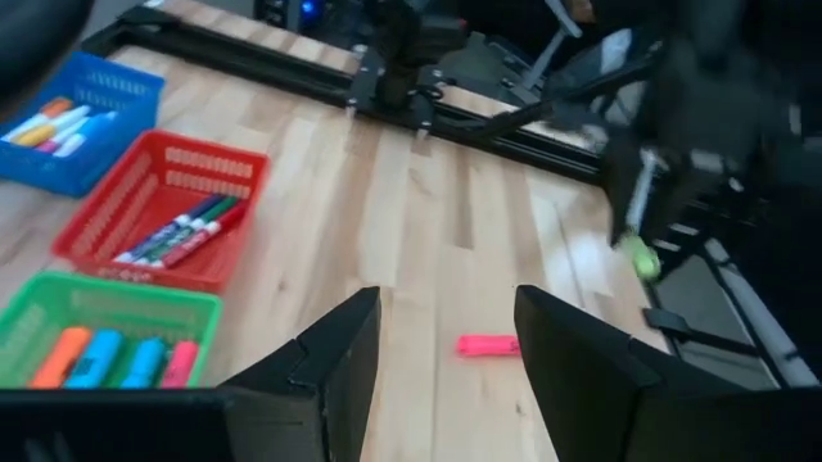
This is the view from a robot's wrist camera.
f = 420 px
Of the gripper's right or left sides in the wrist camera view, which one lacks the blue marker @ (93,366)?
Answer:
right
If the hand sits mid-frame, which side of it, left or right, has more room to spare because of the blue marker @ (93,366)?
Answer:
right
